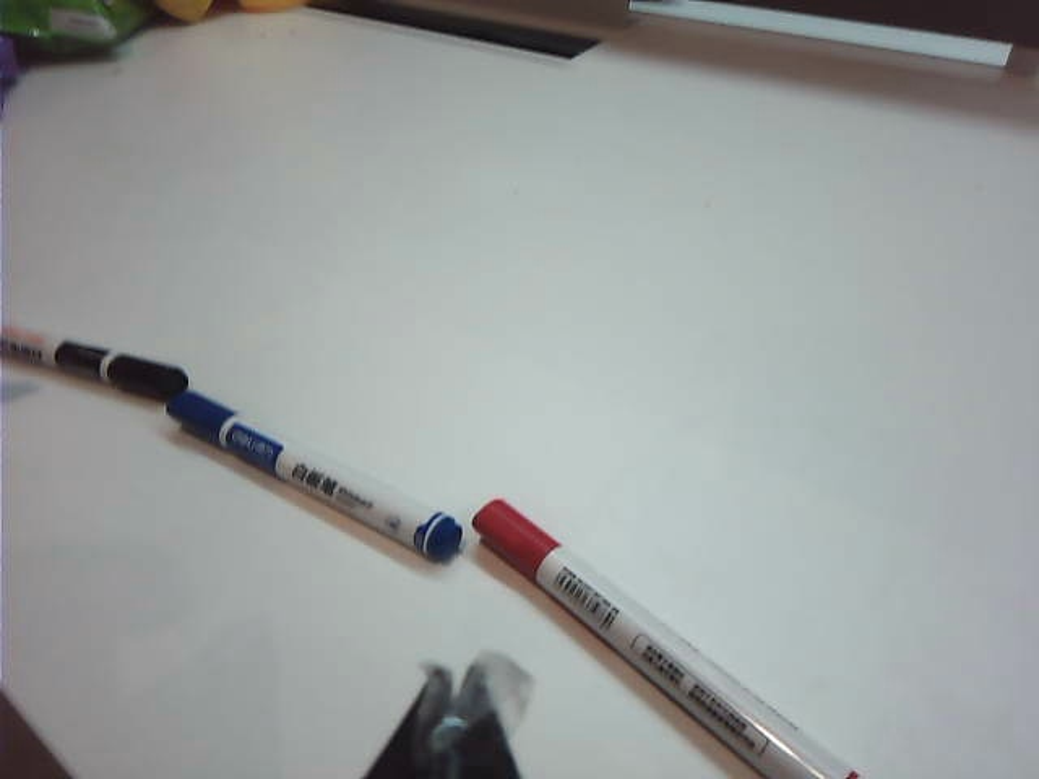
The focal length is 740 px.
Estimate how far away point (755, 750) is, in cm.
20.2
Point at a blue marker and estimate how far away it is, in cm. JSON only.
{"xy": [348, 490], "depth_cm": 27.4}
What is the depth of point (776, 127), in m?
0.517
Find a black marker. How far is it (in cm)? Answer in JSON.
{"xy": [135, 374], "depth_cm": 33.5}
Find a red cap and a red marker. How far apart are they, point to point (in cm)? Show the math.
Red cap: pixel (507, 531), depth ≈ 25.6 cm
Red marker: pixel (767, 739), depth ≈ 20.1 cm
Gap across the image ≈ 8.5 cm
Depth gap = 25.6 − 20.1 = 5.5 cm
Straight-line distance = √(gap across the image² + depth gap²) = √(8.5² + 5.5²) = 10.1 cm
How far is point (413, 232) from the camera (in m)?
0.439
